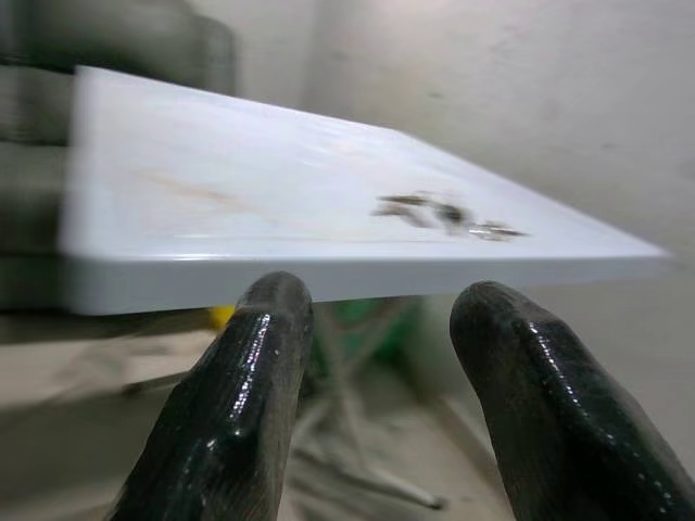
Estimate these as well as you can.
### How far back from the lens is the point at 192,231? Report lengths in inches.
12.1 in.

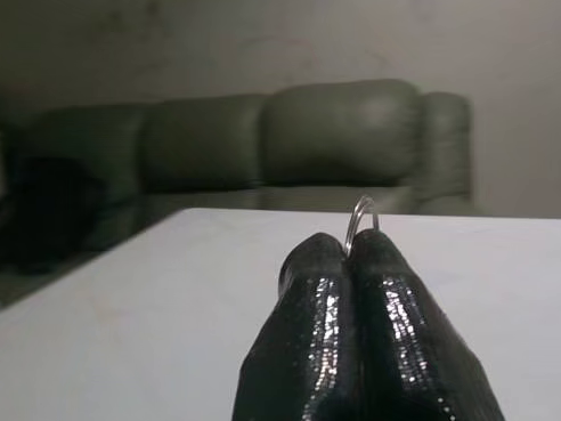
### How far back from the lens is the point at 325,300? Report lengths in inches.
2.7 in.

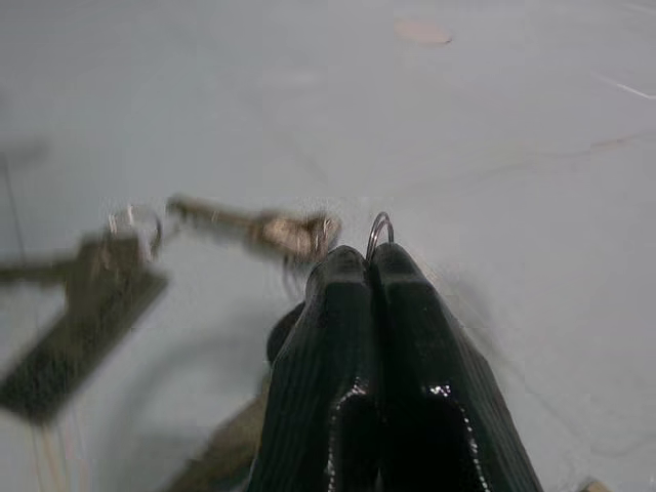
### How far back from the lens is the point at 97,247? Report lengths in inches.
5.4 in.

